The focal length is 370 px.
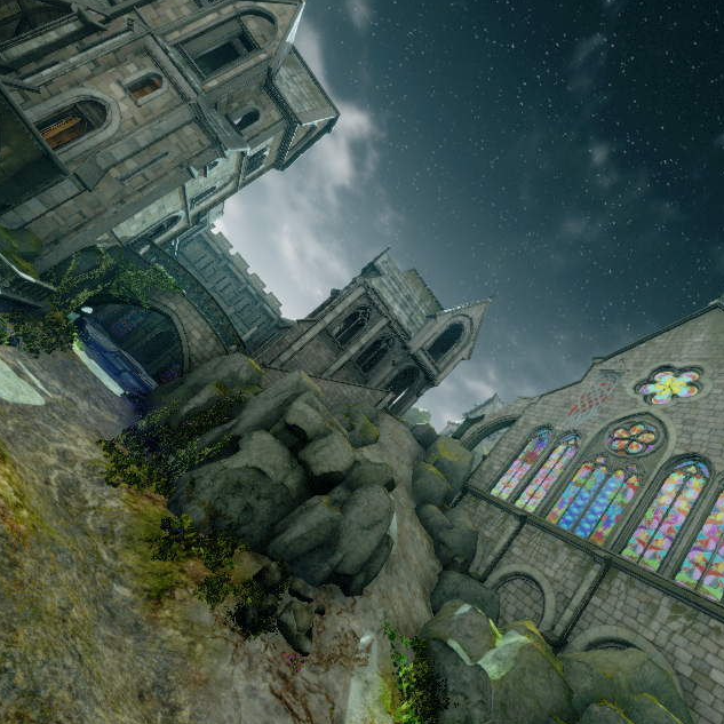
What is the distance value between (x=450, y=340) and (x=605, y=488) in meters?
19.0

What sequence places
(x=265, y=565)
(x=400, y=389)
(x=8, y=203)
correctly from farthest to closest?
(x=400, y=389) → (x=8, y=203) → (x=265, y=565)

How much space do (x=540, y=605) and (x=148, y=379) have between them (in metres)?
35.3

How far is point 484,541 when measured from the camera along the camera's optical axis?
22.3m

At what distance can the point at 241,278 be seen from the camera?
147 ft

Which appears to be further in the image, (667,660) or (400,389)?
(400,389)

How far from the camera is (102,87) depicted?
18.3m

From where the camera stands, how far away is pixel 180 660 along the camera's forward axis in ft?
27.6

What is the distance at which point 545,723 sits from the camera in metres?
11.3

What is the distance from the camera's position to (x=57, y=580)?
7.18 meters

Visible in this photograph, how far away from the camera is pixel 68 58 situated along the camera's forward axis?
1921 centimetres

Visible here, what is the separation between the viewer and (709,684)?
40.7 feet

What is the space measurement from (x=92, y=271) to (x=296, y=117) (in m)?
15.4

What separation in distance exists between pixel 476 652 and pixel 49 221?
26417mm

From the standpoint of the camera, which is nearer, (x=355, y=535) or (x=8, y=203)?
(x=355, y=535)

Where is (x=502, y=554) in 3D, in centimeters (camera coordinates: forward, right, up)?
(2084, 800, -1092)

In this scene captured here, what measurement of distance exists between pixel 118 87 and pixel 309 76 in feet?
43.3

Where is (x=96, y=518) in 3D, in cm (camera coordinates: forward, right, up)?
(1061, -768, -454)

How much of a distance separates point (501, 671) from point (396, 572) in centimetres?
483

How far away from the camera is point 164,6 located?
68.6 feet

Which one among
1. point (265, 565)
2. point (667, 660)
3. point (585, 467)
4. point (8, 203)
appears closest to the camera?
point (265, 565)

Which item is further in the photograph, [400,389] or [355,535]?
[400,389]

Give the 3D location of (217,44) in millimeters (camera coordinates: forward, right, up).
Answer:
(20898, -8248, 18223)
